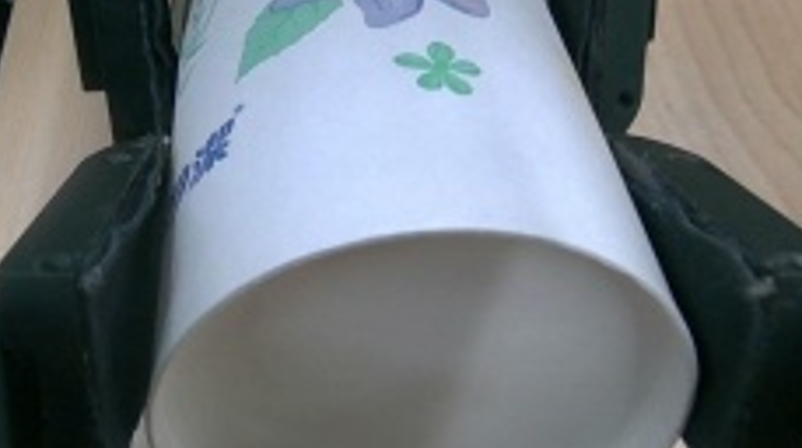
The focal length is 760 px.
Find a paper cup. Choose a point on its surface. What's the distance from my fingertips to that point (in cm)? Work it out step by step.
Where the fingertips would meet: at (384, 194), depth ≈ 11.2 cm
Paper cup: at (425, 379), depth ≈ 7.2 cm
Forward = object depth - fingertip depth = 7.2 - 11.2 = -4.0 cm
Right of the fingertips ≈ 0.1 cm
Down from the fingertips ≈ 1.5 cm
Total distance = √(forward² + right² + down²) = √((-4.0)² + 0.1² + 1.5²) = 4.3 cm
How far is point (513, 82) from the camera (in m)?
0.077
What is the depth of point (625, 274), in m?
0.065
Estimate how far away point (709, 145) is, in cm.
21.9
